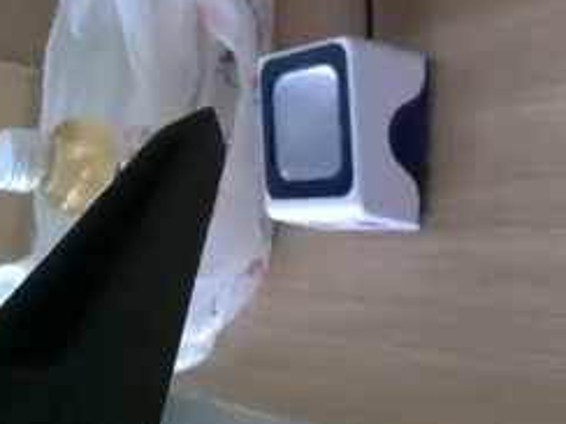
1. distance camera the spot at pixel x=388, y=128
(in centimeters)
I'd estimate 47.7 cm.
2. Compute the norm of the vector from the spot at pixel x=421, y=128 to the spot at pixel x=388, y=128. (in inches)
roughly 1.2 in
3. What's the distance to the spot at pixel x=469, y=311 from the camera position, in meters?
About 0.462 m.
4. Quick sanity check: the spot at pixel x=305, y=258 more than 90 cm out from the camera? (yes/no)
no
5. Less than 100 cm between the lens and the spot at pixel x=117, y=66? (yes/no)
yes
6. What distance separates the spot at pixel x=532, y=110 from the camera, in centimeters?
Maybe 44.1 cm.
